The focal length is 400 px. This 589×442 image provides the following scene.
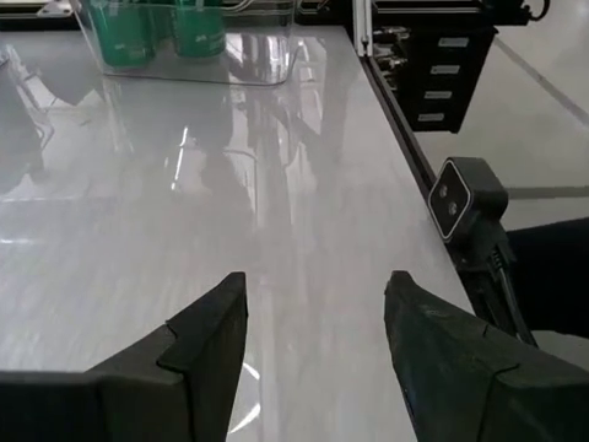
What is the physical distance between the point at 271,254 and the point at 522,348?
220mm

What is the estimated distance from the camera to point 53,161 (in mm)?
350

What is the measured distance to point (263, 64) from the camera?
459 millimetres

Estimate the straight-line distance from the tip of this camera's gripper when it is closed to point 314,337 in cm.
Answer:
13.6

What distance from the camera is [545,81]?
93.51 inches

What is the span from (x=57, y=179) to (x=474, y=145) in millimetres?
1894

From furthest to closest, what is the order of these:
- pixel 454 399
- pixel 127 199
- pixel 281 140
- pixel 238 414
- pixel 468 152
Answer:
pixel 468 152
pixel 281 140
pixel 127 199
pixel 238 414
pixel 454 399

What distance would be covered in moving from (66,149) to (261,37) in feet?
0.799

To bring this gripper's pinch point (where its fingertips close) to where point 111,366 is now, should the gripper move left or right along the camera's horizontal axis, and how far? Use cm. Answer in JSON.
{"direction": "left", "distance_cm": 3.5}

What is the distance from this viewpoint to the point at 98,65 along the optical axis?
474mm

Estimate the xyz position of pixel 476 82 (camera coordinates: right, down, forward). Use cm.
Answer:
(29.5, -22.4, 65.2)

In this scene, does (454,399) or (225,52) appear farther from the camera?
(225,52)

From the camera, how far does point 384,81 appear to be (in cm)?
46.9

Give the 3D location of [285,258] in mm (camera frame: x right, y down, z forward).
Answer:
(-7, 26, 279)

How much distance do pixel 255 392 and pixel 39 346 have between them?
130 millimetres

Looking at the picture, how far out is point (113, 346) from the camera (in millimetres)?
228

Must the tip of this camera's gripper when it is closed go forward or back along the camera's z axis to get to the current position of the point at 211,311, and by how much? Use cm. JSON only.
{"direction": "back", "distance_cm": 2.9}

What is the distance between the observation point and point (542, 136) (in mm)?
1957

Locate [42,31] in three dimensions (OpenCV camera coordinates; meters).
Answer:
(-0.368, -0.277, 0.566)

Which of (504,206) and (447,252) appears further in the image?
(447,252)

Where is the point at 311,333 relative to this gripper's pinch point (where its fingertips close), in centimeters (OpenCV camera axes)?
(0.3, 4.7, 12.9)

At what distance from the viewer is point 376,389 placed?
21.6 cm

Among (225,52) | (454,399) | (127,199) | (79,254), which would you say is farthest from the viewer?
(225,52)

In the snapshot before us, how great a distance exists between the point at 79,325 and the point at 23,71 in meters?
0.398

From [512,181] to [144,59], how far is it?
1.662 meters

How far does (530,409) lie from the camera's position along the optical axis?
5.2 centimetres
